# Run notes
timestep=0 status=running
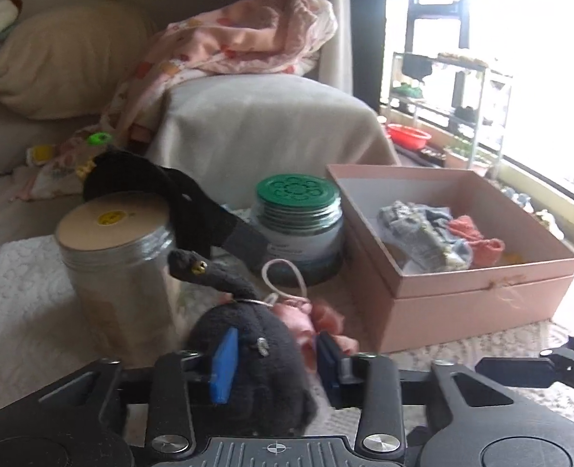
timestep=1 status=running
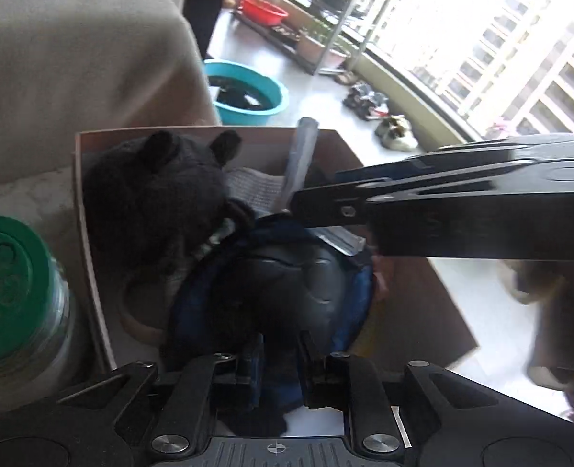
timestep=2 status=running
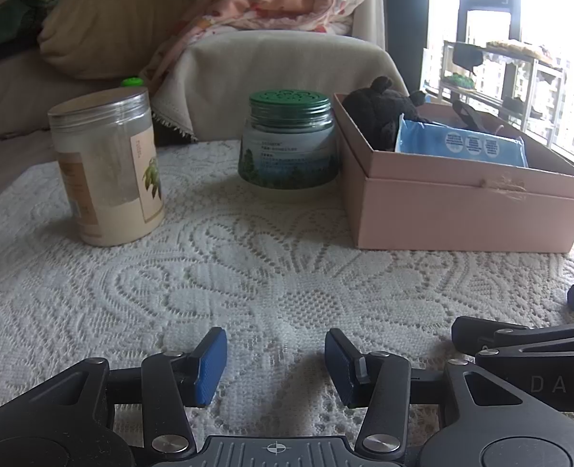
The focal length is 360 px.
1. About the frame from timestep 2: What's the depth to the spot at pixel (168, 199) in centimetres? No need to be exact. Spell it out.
thirty centimetres
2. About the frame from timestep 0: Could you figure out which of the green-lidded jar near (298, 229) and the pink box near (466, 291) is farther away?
the green-lidded jar
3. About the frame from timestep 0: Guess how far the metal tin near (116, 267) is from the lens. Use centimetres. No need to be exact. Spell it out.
seventeen centimetres
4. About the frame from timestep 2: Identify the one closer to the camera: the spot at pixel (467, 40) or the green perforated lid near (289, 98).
the green perforated lid near (289, 98)
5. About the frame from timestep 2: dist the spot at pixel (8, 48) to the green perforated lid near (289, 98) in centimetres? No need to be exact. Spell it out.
one hundred two centimetres
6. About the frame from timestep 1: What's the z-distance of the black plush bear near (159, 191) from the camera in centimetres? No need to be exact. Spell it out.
fifteen centimetres
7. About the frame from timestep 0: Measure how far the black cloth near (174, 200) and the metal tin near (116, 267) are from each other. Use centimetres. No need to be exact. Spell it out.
five centimetres
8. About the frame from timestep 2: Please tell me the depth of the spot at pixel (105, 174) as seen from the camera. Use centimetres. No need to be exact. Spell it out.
twenty-one centimetres
